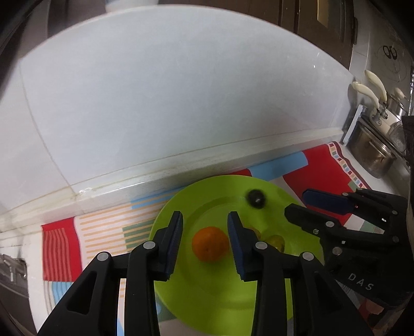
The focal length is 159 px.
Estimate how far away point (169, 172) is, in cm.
21.2
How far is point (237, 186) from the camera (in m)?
0.23
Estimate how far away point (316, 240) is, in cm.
16.5
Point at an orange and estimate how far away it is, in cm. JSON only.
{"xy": [210, 244], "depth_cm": 15.0}
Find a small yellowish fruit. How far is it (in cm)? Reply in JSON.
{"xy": [276, 241], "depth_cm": 15.8}
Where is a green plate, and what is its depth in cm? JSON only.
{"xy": [207, 289], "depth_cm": 14.2}
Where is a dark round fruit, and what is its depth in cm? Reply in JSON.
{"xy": [255, 198], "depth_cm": 21.8}
